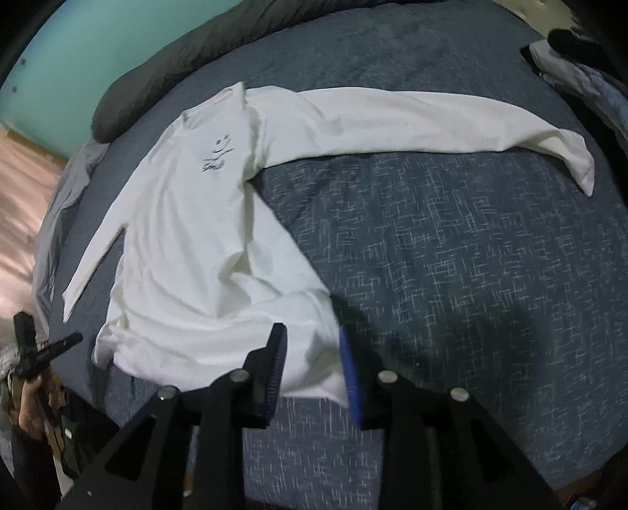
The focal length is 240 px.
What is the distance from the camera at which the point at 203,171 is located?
1.079ft

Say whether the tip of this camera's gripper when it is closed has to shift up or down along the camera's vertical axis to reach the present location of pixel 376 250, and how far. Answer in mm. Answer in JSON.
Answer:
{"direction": "up", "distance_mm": 51}

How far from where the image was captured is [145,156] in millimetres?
505

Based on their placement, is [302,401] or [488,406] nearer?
[488,406]

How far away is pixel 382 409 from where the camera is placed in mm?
67

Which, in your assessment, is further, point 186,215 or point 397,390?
point 186,215

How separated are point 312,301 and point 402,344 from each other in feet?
0.241

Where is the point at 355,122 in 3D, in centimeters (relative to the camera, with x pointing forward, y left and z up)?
(24.1, -4.8, 16.6)

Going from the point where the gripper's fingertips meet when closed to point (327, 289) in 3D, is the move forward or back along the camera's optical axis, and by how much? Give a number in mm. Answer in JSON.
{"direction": "forward", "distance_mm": 70}

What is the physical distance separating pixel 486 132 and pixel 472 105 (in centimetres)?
4.6

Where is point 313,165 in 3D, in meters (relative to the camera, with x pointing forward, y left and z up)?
(0.253, -0.001, 0.113)

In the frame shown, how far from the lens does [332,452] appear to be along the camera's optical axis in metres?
0.156

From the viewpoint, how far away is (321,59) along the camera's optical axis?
14.33 inches

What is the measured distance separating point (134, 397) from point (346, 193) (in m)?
0.413

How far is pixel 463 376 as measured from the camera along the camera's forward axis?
0.138m

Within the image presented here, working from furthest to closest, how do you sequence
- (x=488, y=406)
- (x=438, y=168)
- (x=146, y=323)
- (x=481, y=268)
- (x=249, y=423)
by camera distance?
(x=146, y=323), (x=438, y=168), (x=481, y=268), (x=488, y=406), (x=249, y=423)

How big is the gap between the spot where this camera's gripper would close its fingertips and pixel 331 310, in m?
0.039

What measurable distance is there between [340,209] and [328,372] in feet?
0.485

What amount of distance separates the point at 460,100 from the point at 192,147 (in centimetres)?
45.6

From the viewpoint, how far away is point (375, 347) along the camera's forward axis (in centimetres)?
16.8

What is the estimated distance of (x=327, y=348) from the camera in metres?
0.158

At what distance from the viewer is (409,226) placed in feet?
0.658

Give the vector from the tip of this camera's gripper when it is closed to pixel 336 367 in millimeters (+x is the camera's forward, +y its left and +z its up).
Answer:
(31, -15, -34)

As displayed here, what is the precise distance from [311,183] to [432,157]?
0.133 metres

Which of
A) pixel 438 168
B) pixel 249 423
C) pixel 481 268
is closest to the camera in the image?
pixel 249 423

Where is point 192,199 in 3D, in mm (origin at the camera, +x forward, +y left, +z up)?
(324, 183, 103)

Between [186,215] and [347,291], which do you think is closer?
[347,291]
